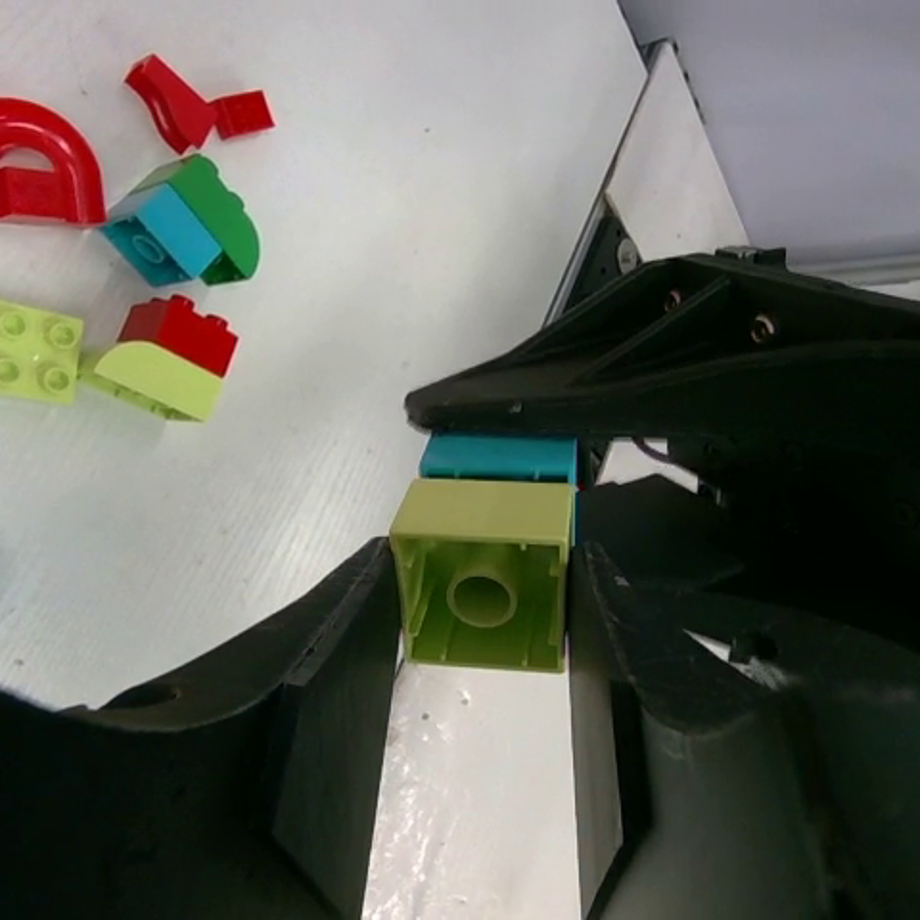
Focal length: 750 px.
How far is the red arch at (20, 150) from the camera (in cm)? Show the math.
Actual size ≈ 4.1 cm
Edges: (17, 220), (24, 99)
Size in pixels = √((24 − 17)² + (220 − 99)²) = 121 px
Distance = focal length × actual size ÷ size in pixels = 750 × 4.1 ÷ 121 = 25.4 cm
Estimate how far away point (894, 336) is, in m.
0.14
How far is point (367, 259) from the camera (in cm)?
39.6
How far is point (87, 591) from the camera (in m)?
0.29
